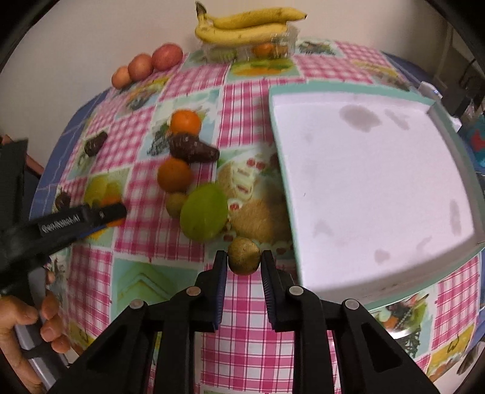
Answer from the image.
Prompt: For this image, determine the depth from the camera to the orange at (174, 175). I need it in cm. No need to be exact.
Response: 17 centimeters

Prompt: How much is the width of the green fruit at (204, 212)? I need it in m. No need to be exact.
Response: 0.04 meters

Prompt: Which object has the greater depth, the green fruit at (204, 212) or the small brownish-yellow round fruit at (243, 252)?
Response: the green fruit

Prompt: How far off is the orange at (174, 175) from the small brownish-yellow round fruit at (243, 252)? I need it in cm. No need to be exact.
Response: 11 centimeters

